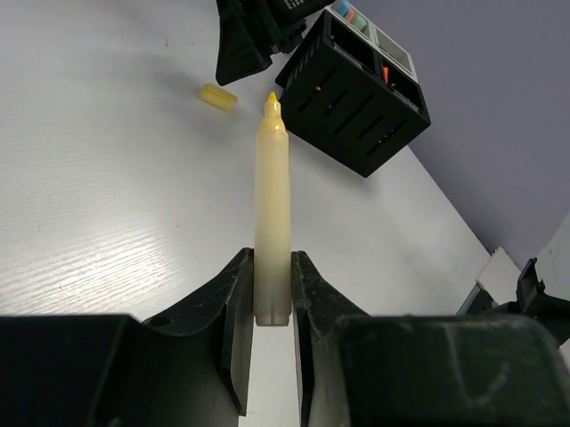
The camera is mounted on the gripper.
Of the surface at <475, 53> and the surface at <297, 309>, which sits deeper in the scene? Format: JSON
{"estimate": "surface at <475, 53>"}
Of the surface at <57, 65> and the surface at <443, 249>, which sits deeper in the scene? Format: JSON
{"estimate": "surface at <443, 249>"}
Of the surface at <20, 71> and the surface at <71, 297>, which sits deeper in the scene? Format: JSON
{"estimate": "surface at <20, 71>"}
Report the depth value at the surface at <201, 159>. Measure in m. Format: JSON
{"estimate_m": 0.373}
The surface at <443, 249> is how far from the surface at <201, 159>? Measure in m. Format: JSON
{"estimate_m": 0.426}
